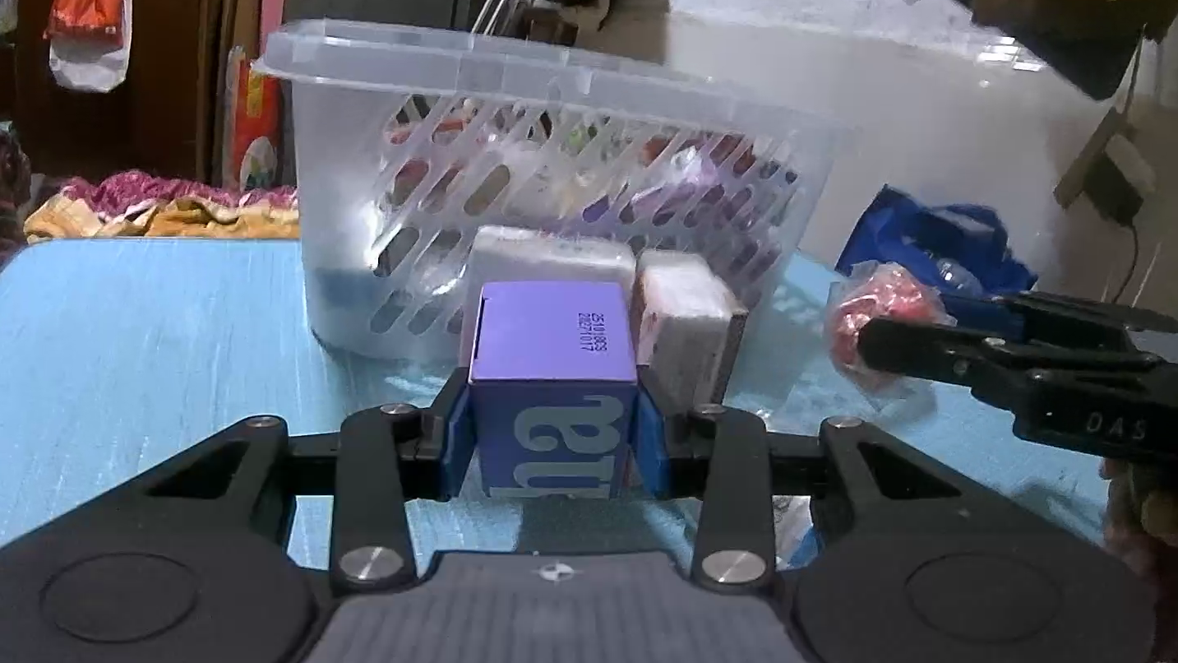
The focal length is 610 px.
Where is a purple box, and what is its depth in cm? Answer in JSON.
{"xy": [552, 373], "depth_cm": 12.8}
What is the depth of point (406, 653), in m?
0.051
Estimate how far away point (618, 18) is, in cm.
143.6
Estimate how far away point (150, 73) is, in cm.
182.8
